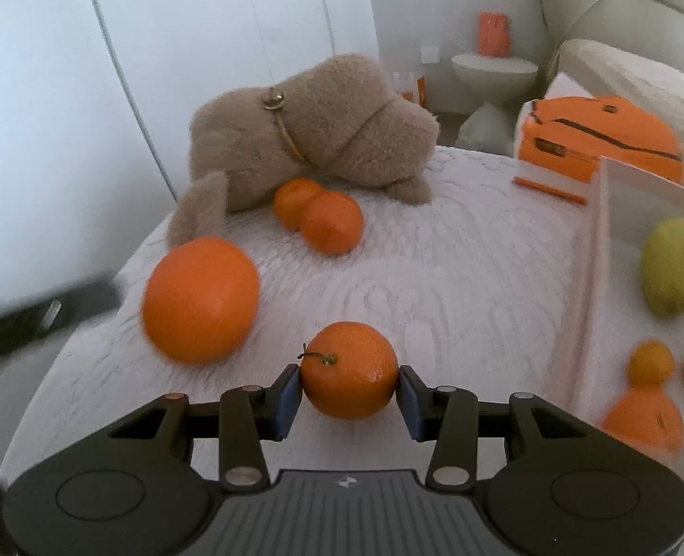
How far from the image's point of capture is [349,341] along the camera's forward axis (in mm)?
127

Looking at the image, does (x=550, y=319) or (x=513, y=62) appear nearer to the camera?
(x=550, y=319)

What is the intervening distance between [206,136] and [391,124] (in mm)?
144

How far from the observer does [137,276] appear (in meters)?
0.279

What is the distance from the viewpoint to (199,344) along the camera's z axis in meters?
0.175

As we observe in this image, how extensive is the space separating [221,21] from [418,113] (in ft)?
2.054

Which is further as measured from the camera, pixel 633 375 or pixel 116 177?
pixel 116 177

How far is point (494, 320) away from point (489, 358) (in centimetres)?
2.6

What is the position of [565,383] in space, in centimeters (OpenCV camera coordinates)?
(8.9, 4.2, 11.6)

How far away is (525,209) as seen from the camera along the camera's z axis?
251mm

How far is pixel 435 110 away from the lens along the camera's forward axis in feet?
4.830

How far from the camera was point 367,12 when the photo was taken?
1.183m

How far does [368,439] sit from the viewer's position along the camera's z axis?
15.8 centimetres

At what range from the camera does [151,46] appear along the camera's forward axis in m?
0.448

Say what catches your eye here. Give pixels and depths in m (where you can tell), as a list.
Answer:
- large orange (201, 299): 0.173 m
- white box (601, 255): 0.127 m
- green-yellow fruit (676, 266)
- orange bag (598, 137): 0.202 m

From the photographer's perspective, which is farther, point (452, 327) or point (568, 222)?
point (568, 222)

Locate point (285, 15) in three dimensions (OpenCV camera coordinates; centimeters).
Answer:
(-15.5, -71.0, 74.8)

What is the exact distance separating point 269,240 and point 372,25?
1.471 metres
